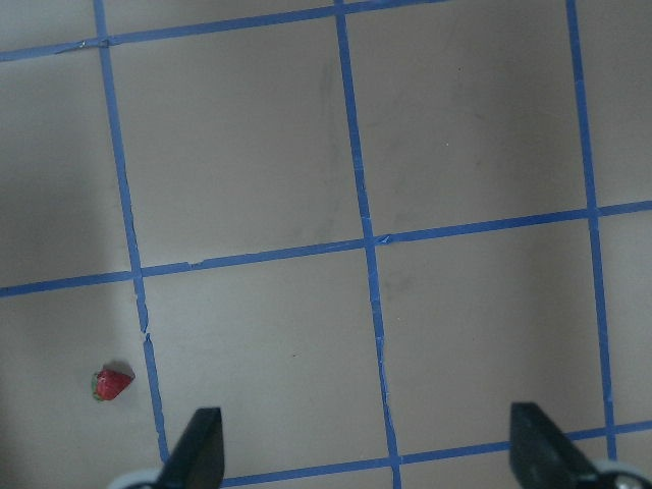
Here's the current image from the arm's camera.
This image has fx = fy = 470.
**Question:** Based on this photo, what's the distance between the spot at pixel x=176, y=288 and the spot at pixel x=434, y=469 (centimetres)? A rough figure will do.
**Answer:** Around 34cm

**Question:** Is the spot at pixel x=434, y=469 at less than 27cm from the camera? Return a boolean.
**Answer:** False

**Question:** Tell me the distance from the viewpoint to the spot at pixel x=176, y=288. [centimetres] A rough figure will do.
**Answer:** Around 49cm

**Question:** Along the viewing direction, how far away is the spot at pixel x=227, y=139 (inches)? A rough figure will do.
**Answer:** Around 19in

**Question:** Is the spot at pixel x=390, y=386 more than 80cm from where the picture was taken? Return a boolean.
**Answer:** False

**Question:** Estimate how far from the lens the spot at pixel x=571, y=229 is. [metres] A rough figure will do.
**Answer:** Around 0.49m

